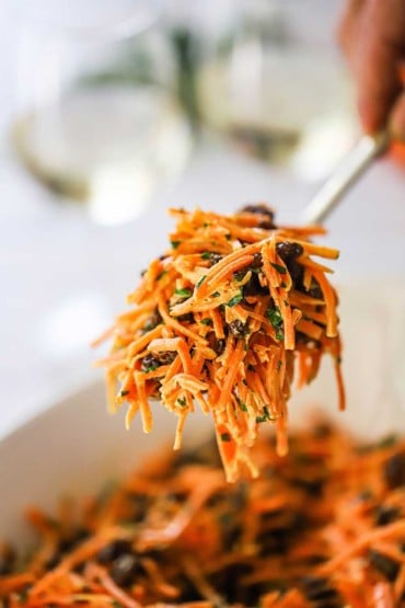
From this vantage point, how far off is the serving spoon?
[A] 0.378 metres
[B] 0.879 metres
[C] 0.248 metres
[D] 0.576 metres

[D] 0.576 metres

